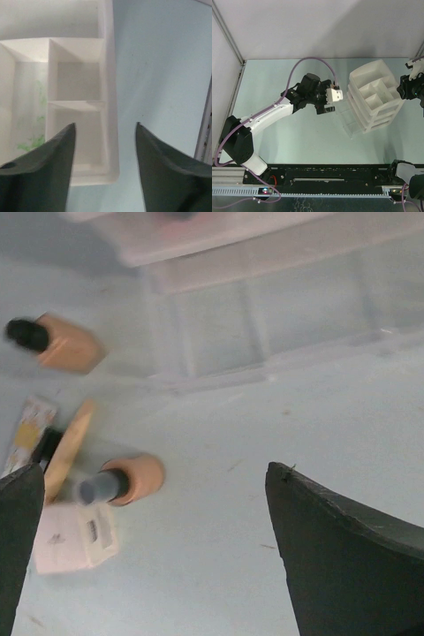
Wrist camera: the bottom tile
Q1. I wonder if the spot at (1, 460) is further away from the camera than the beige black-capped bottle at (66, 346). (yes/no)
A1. Yes

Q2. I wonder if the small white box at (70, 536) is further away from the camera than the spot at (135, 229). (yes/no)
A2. Yes

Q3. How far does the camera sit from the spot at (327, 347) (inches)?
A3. Around 11.6 inches

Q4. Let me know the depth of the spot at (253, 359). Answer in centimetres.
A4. Around 30.8 centimetres

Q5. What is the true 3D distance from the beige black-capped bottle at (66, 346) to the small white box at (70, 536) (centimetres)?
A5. Around 15.4 centimetres

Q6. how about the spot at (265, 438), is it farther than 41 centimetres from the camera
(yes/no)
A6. No

